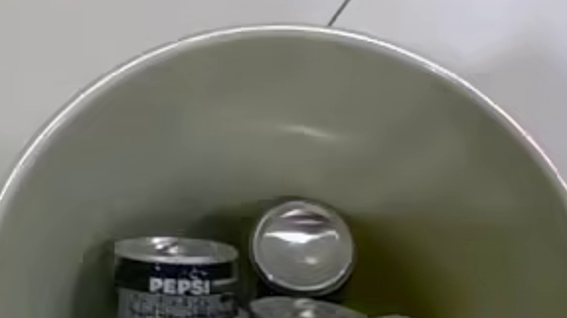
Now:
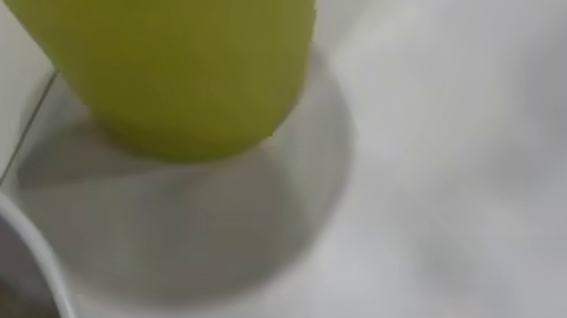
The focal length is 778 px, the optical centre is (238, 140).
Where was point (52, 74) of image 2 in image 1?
out of view
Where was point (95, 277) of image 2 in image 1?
out of view
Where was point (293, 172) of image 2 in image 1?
out of view
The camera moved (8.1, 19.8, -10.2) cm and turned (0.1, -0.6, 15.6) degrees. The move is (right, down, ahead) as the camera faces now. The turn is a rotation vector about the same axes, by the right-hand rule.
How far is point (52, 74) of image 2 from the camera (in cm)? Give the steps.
In image 1: out of view, so can't triangulate
Depth ≈ 55.5 cm
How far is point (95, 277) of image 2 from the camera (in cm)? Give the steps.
In image 1: out of view, so can't triangulate
Depth ≈ 48.5 cm
